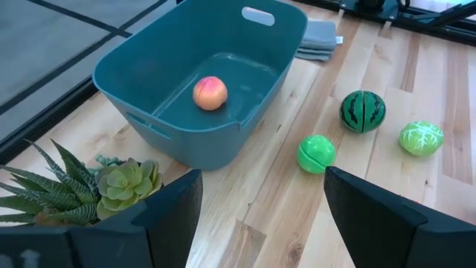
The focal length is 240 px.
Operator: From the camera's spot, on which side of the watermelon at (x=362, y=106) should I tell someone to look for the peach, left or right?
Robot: Left.
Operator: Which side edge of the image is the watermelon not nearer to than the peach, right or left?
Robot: Left.
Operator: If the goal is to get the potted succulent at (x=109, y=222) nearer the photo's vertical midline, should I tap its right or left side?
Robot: Left.
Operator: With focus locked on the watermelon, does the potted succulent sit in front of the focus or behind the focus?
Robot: In front of the focus.
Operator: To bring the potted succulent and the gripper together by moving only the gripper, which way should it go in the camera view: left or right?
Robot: Left.
